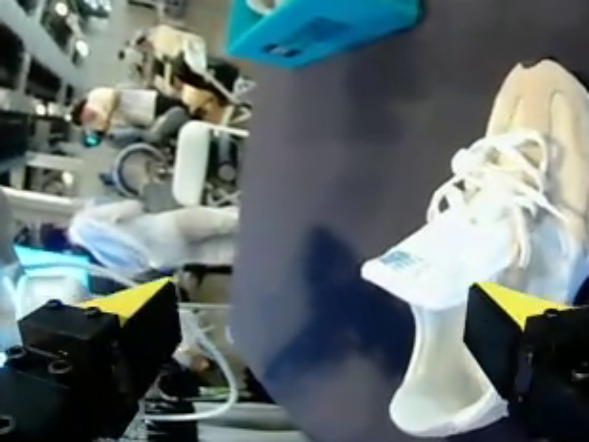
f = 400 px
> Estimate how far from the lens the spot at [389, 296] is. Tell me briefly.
About 0.456 meters.
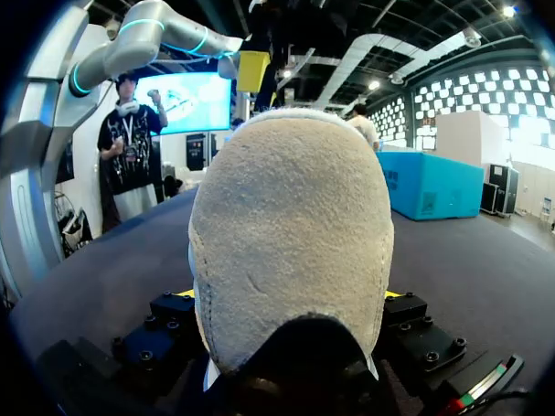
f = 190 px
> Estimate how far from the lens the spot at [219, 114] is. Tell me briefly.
About 1.663 meters.
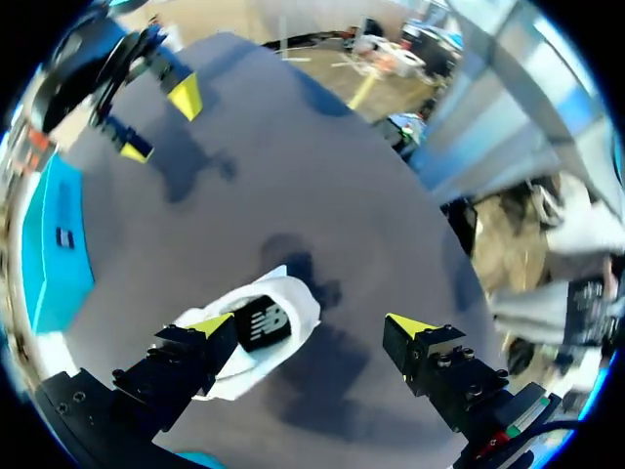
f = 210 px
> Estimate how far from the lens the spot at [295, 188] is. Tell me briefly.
About 0.304 meters.
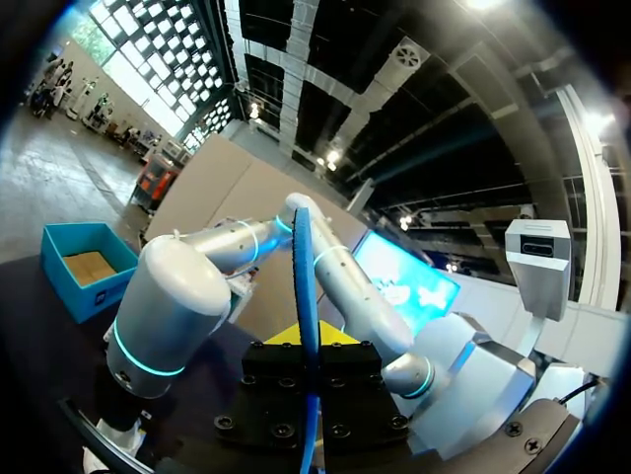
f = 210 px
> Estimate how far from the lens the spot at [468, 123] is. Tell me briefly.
About 2.930 meters.
